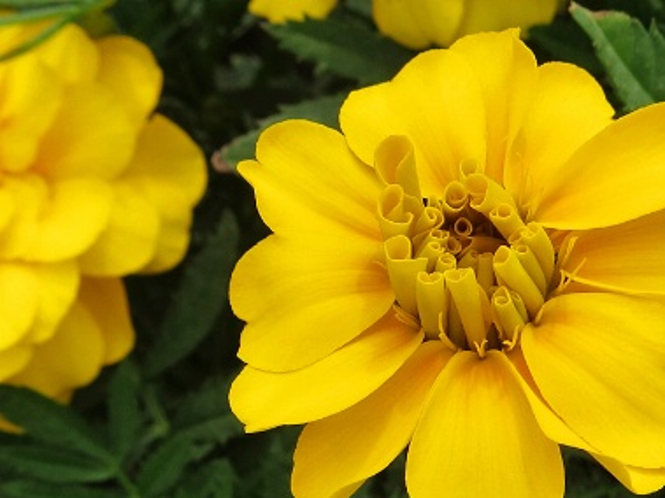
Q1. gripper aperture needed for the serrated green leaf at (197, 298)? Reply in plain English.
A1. Maybe 0.006 m.

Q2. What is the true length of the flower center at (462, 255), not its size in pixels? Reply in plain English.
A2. 0.019 m end to end.

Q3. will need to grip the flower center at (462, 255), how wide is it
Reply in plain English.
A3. My estimate is 0.014 m.

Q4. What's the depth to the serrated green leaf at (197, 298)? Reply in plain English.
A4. 0.228 m or so.

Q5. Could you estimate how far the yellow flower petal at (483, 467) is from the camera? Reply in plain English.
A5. Depth: 0.154 m.

